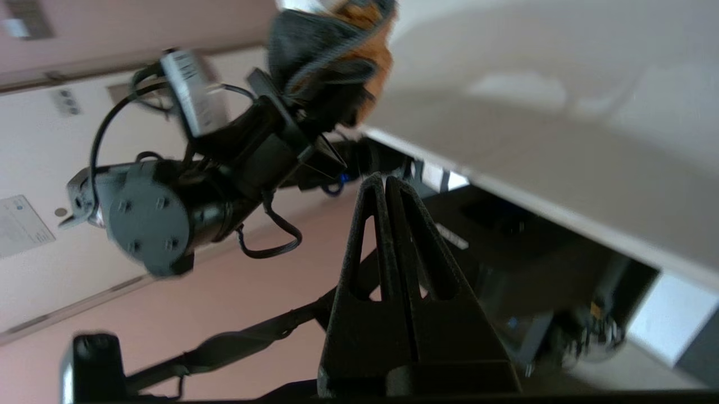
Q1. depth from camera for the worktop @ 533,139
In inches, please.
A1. 15.1 inches

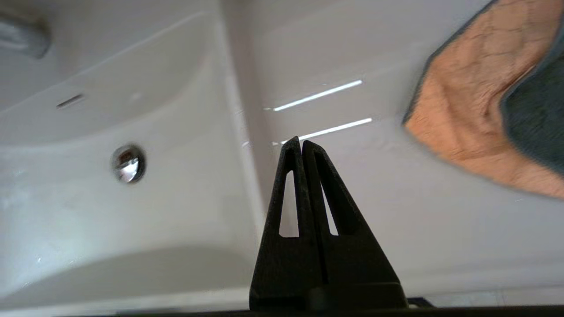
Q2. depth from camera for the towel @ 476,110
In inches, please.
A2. 10.4 inches

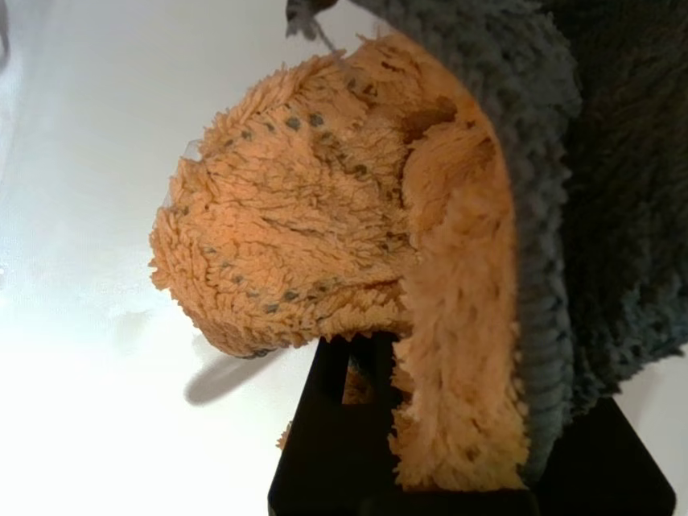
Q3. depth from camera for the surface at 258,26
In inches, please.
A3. 8.8 inches

